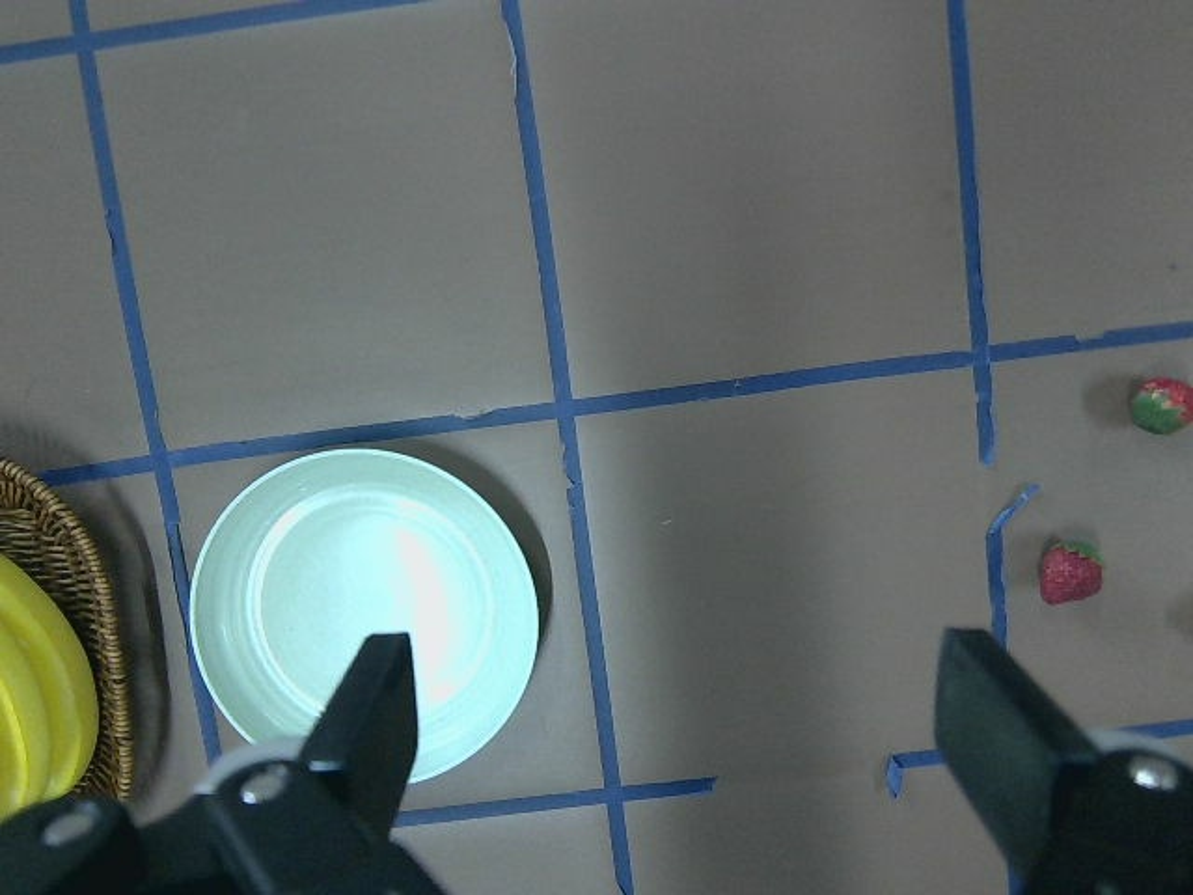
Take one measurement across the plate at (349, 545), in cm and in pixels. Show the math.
Real span ≈ 19.8 cm
Endpoints: (195, 566), (536, 648)
Span in pixels = √((536 - 195)² + (648 - 566)²) = 351 px
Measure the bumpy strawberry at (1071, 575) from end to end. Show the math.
Real span ≈ 3.2 cm
Endpoints: (1071, 541), (1071, 599)
Span in pixels = 599 - 541 = 58 px
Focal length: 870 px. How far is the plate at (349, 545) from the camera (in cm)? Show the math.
Distance = focal length · real span / span in pixels = 870 · 19.8 / 351 = 49.1 cm
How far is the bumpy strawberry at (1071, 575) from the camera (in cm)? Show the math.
Distance = focal length · real span / span in pixels = 870 · 3.2 / 58 = 48.0 cm
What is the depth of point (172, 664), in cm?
52.2
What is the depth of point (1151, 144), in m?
0.481
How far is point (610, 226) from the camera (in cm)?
48.9
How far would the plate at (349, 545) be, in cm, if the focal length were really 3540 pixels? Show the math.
Distance = focal length · real span / span in pixels = 3540 · 19.8 / 351 = 199.7 cm
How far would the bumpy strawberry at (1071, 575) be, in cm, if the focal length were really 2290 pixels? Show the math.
Distance = focal length · real span / span in pixels = 2290 · 3.2 / 58 = 126.3 cm
